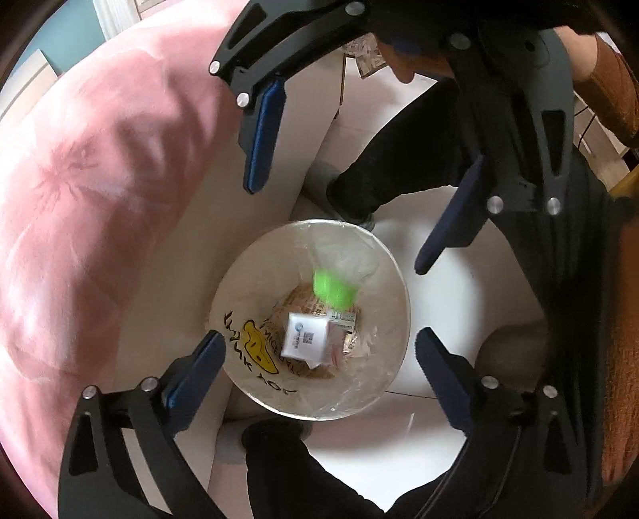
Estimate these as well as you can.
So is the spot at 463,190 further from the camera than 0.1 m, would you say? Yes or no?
no
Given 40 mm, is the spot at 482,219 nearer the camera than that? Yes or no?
no
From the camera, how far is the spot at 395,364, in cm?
25.8 cm
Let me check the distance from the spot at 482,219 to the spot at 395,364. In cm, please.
22.2 cm
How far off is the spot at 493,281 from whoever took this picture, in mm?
600 mm
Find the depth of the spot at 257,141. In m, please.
0.096 m
